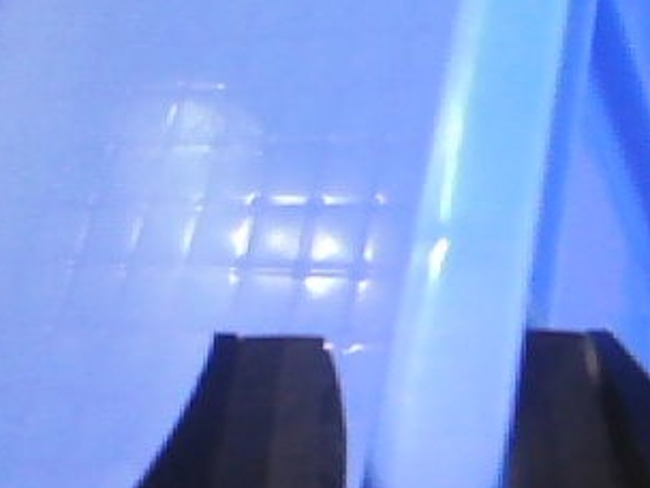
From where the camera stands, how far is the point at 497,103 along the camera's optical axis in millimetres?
114

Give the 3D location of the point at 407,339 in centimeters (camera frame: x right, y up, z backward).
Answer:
(0.9, -1.0, -11.6)

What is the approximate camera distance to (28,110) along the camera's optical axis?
38.8 centimetres

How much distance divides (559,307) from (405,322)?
44 millimetres

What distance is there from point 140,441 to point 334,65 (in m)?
0.133

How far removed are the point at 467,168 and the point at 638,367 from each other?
0.089 feet

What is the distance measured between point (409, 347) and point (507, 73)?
0.032m

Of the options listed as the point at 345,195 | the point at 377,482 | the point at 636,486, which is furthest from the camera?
the point at 345,195

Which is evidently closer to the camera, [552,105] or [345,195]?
[552,105]

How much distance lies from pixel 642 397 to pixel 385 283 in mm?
235

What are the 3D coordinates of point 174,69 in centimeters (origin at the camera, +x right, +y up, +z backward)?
(-5.2, 6.0, -36.7)

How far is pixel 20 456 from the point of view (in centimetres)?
33.4

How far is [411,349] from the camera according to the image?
0.378 ft

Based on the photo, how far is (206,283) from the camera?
0.333 m

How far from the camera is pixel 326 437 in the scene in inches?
3.87

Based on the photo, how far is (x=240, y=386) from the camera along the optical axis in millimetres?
103

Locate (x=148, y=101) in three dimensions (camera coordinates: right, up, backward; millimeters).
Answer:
(-60, 49, -367)

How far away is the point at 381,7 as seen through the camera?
0.346m

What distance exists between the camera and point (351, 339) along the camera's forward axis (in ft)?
1.107

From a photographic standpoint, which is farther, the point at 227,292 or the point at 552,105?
the point at 227,292

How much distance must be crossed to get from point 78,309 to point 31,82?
98 mm

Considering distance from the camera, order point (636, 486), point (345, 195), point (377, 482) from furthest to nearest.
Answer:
1. point (345, 195)
2. point (377, 482)
3. point (636, 486)

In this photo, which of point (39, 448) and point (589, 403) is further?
point (39, 448)
